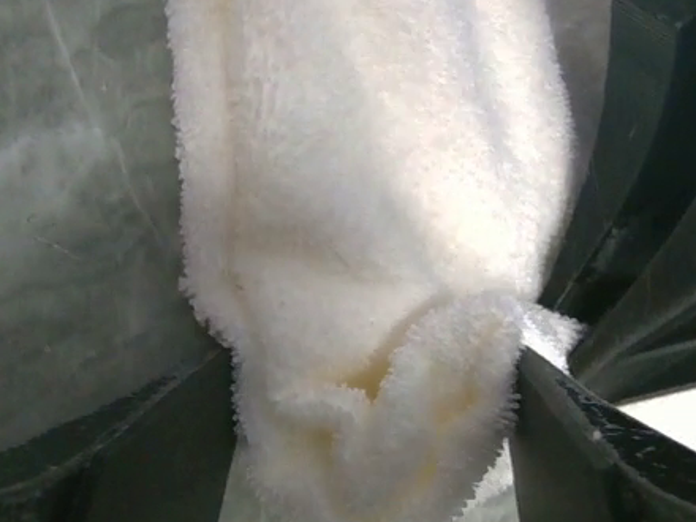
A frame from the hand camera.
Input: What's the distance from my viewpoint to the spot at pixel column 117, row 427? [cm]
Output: It's about 9.7 centimetres away.
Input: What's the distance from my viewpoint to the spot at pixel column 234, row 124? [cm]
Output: It's about 13.5 centimetres away.
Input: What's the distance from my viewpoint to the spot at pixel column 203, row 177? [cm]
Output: It's about 14.0 centimetres away.
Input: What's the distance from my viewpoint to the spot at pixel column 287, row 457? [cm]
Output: It's about 14.2 centimetres away.
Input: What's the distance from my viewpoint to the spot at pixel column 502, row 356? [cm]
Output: It's about 13.4 centimetres away.
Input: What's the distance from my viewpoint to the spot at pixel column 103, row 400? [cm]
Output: It's about 13.9 centimetres away.
